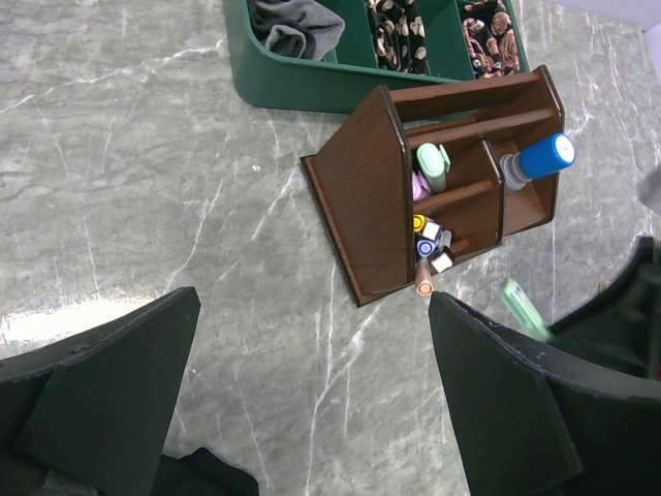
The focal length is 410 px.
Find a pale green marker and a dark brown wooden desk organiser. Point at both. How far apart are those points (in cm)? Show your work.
Pale green marker: at (512, 295), depth ≈ 38.6 cm
Dark brown wooden desk organiser: at (358, 175), depth ≈ 31.0 cm
Gap in the image plane ≈ 18.3 cm
Depth gap = 38.6 − 31.0 = 7.6 cm
Total distance = √(gap in the image plane² + depth gap²) = √(18.3² + 7.6²) = 19.8 cm
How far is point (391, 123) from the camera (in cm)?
26.2
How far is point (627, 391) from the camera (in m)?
0.06
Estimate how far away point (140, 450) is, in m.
0.11
